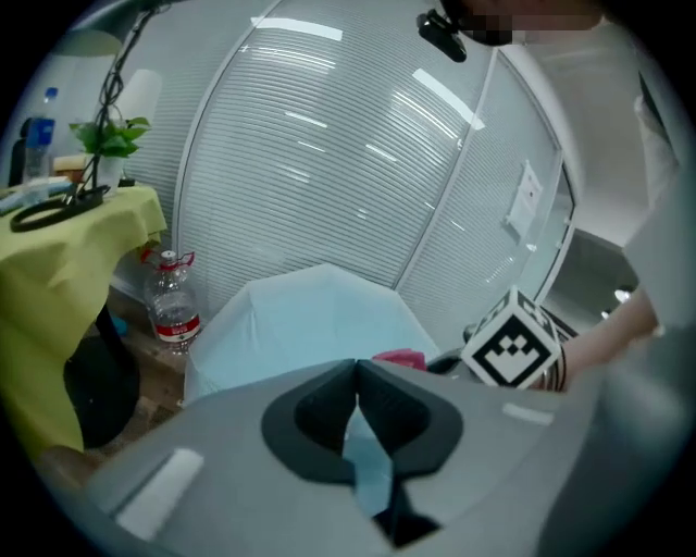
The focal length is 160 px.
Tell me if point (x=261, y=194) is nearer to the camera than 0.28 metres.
No
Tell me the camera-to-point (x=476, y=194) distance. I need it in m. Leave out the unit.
0.73
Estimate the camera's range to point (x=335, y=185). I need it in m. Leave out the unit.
0.62
